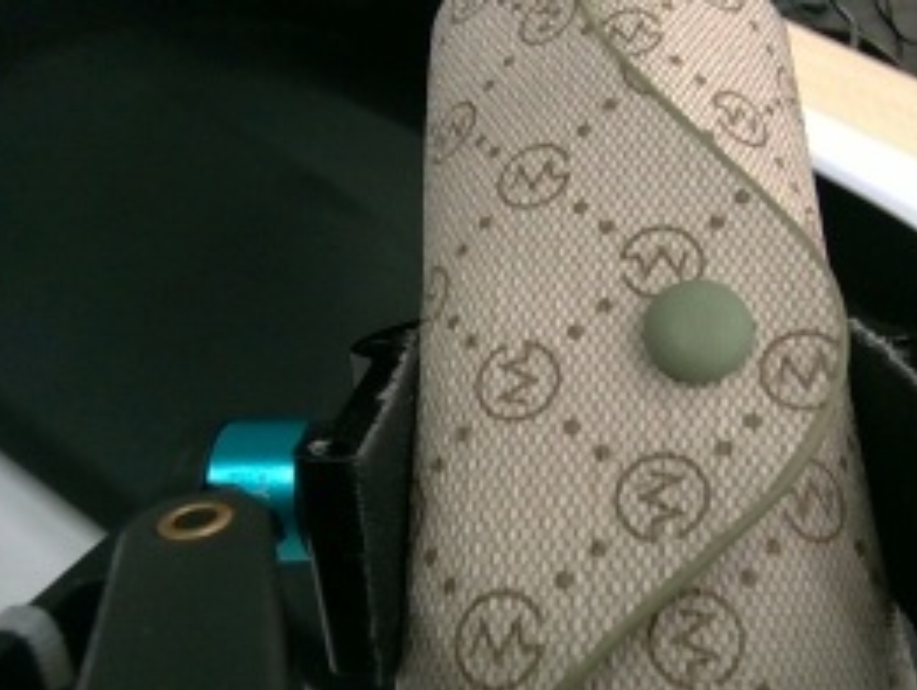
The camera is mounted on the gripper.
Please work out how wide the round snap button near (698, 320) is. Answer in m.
0.011 meters
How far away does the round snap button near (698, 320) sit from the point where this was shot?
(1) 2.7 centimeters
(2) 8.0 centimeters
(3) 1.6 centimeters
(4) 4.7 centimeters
2
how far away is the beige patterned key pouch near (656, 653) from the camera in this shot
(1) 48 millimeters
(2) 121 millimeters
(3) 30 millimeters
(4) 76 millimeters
4
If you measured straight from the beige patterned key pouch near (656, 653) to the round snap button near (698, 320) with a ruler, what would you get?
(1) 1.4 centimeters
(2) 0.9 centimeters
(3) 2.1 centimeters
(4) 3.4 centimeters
4
